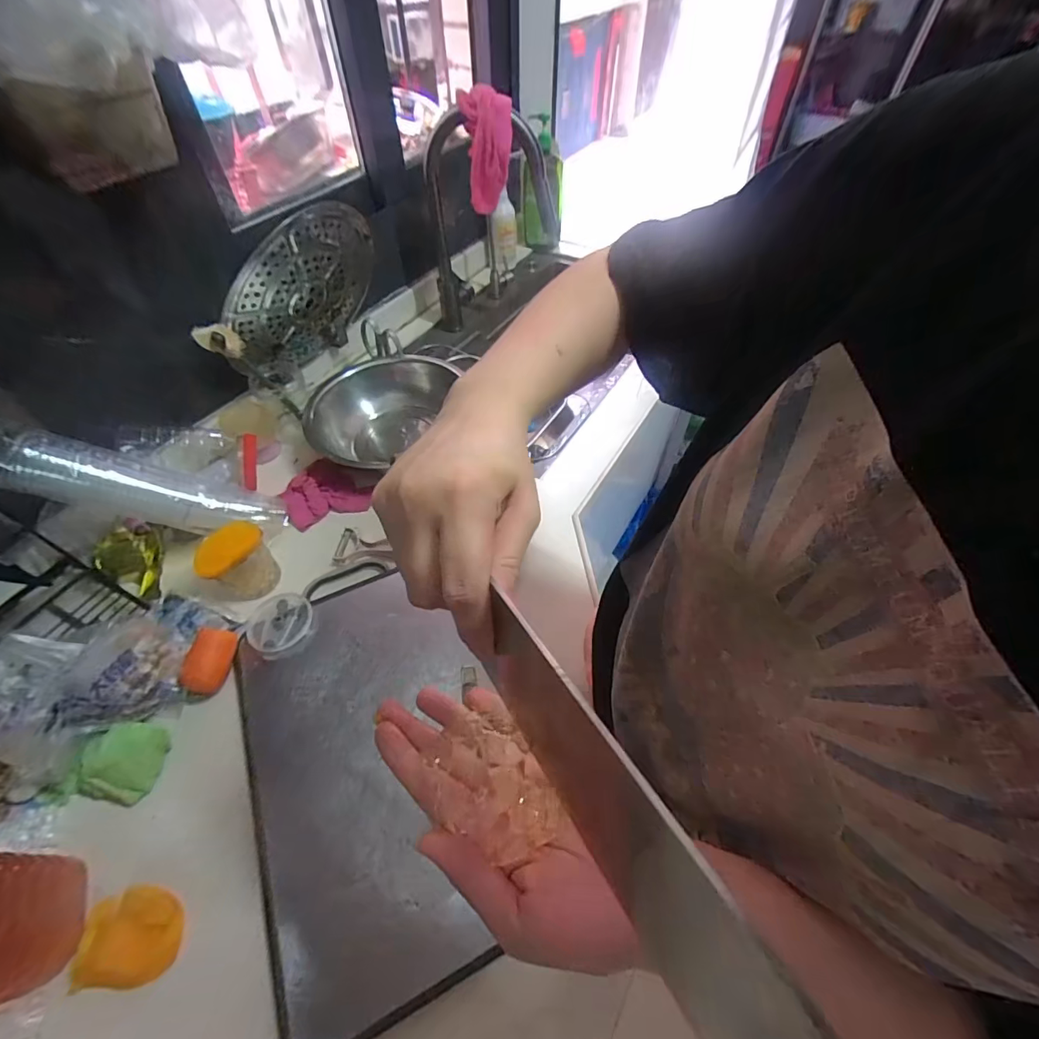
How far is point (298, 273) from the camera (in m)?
0.770
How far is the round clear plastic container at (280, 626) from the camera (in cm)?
61.0
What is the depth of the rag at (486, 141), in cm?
82.0
